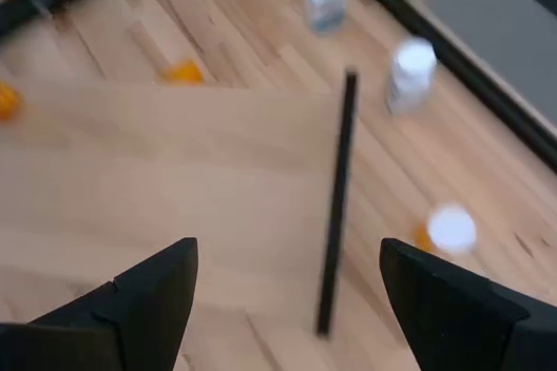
Prompt: On which side of the white bottle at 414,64 do the gripper's jaws appear in the photo, left or right?
Response: left

Prompt: Measured directly from the gripper's fingertips, is the white cap at 450,226 at most 20 inches away?
Response: Yep

Prompt: Determine whether the white cap at 450,226 is down or up from the white bottle in the image.
Response: down

